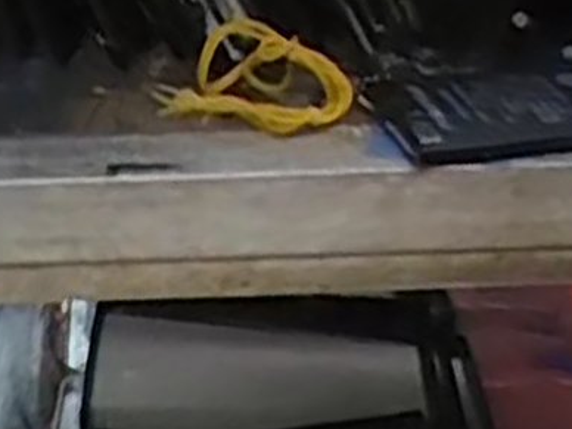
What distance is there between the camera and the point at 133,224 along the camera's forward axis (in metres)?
0.290

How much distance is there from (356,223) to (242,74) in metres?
0.062

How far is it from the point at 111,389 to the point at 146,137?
250 mm

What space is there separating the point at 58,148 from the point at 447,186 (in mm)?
102

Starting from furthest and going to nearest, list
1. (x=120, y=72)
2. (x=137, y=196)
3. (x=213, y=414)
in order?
(x=213, y=414) → (x=120, y=72) → (x=137, y=196)

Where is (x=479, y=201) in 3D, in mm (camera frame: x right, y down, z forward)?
(50, -3, 294)

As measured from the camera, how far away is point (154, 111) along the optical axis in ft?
1.022

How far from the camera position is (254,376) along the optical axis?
1.814 feet

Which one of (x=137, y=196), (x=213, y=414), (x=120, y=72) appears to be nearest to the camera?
(x=137, y=196)

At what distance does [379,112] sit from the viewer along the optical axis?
0.307 m

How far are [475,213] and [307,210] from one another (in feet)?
0.145

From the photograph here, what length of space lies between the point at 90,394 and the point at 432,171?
28.9 centimetres

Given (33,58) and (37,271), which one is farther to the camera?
(33,58)

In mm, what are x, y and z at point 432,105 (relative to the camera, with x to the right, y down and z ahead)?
(38, -29, 298)

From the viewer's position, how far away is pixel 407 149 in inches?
11.36

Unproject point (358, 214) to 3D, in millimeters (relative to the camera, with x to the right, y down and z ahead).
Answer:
(19, 0, 293)

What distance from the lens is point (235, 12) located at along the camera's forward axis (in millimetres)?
325

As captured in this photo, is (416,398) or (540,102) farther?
(416,398)

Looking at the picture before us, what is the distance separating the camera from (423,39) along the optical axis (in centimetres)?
34.5

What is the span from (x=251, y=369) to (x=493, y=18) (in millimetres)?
268

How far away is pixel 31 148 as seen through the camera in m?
0.295

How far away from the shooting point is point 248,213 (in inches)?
11.46

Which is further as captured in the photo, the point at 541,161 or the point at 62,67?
the point at 62,67
